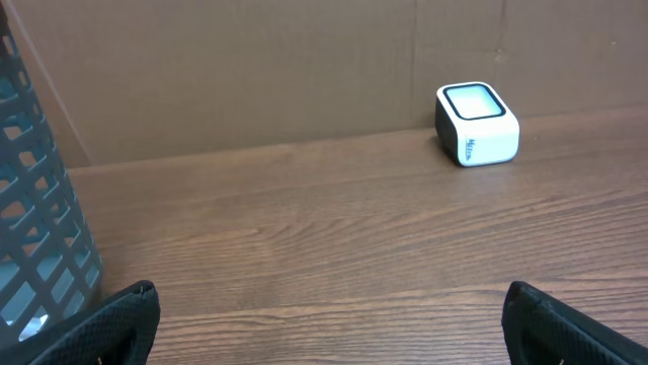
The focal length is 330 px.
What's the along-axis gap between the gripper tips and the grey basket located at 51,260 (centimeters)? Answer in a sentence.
Only counting the approach direction, the grey basket located at 51,260 is forward of the fingertip plane by 13.0 cm.
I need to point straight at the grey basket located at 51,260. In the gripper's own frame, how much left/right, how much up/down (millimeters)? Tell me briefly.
Move 213 mm left and 92 mm down.
